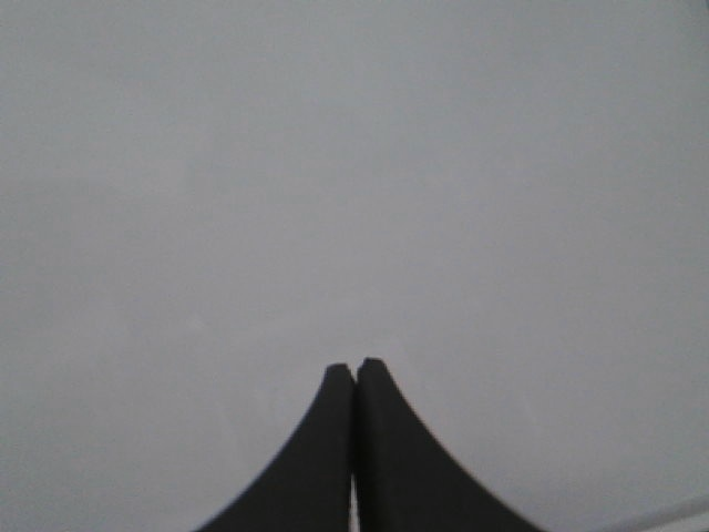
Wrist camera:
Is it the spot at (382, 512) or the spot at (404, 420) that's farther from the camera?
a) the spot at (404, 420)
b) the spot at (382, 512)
a

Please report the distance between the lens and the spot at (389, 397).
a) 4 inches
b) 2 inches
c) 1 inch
a

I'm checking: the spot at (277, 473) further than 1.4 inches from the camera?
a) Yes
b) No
a

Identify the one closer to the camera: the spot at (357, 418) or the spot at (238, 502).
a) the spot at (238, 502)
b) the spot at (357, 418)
a

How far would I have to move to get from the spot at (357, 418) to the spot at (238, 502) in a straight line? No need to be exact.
1 inch

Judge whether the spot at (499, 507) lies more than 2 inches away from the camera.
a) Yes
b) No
a

